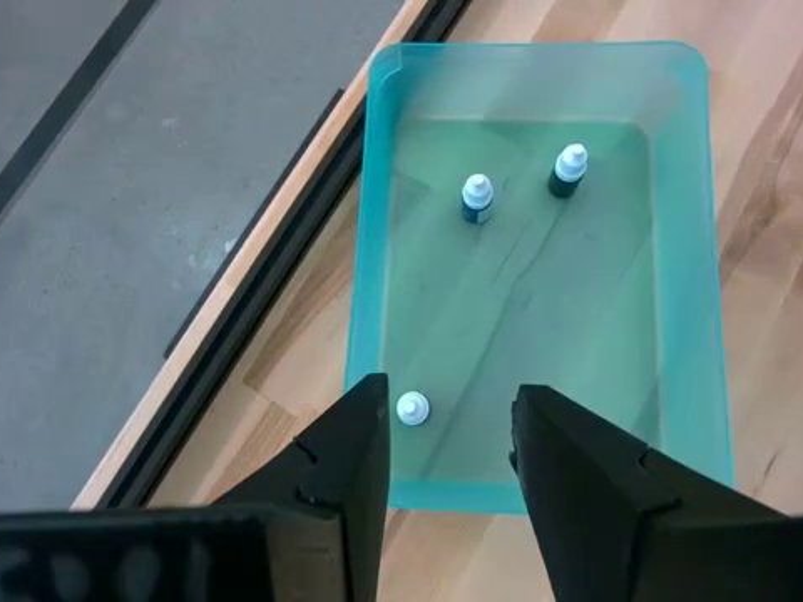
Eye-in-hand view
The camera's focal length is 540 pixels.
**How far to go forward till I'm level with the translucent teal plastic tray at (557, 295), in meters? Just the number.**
0.225

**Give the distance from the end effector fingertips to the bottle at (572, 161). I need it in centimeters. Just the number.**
24.5

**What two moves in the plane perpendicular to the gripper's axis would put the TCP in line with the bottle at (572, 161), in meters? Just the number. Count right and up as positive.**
(0.085, 0.027)

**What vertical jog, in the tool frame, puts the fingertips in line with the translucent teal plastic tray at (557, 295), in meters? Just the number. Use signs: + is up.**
-0.054

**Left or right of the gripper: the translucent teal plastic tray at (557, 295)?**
right

